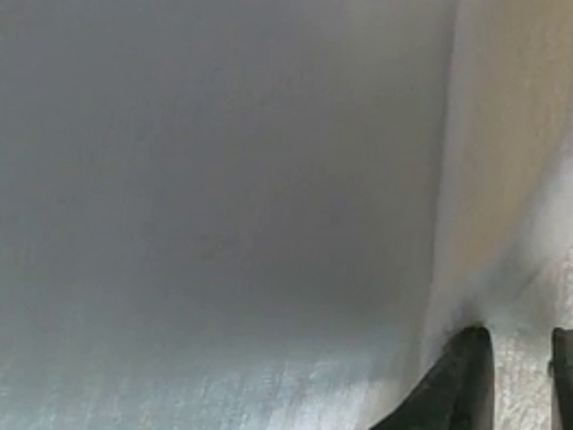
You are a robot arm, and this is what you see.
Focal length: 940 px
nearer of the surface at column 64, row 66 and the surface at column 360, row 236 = surface at column 64, row 66
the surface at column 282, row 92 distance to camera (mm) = 111
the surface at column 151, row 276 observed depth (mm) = 115
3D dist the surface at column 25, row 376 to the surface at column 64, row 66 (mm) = 36
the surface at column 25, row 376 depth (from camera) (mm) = 114
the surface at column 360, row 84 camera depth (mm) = 115
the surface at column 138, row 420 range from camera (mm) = 124
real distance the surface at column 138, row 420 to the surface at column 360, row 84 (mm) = 50
